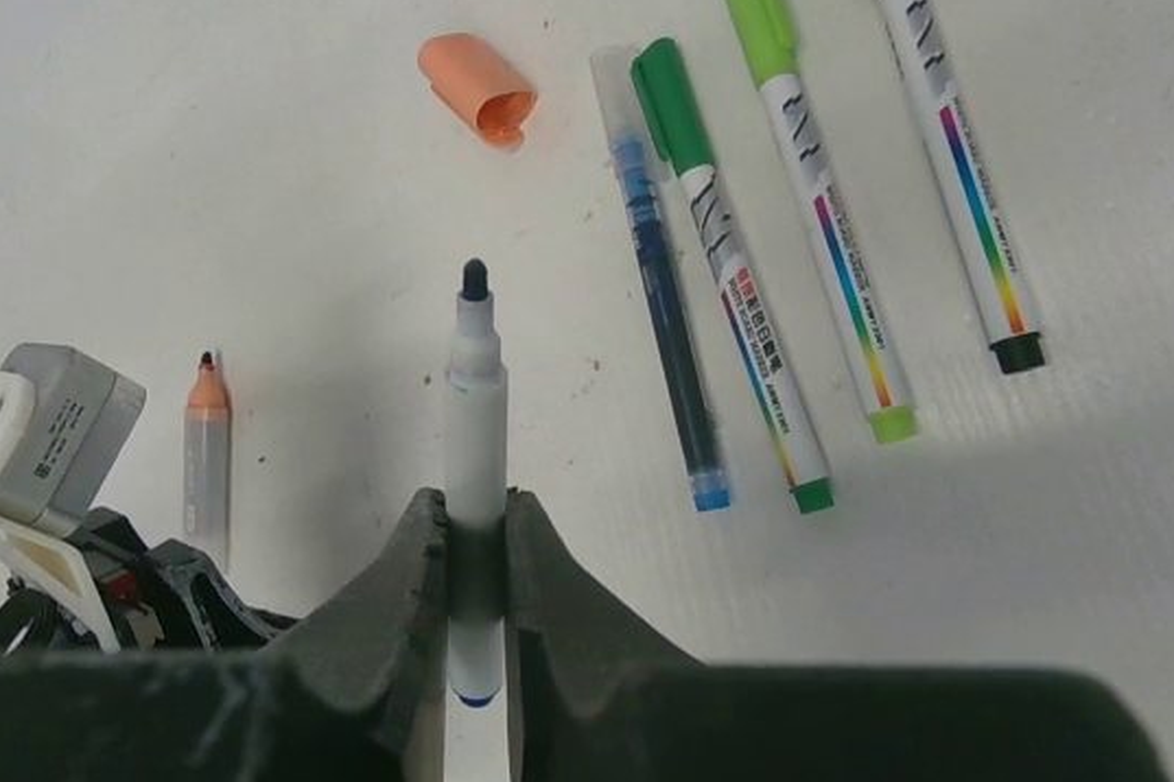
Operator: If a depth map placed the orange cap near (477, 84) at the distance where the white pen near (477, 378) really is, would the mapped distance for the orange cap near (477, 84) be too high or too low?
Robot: too low
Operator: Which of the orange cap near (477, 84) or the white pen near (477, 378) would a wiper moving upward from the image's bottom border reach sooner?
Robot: the white pen
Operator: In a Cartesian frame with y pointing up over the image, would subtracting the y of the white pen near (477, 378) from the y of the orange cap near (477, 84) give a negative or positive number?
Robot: positive
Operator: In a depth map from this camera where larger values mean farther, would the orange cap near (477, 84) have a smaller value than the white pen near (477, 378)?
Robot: no
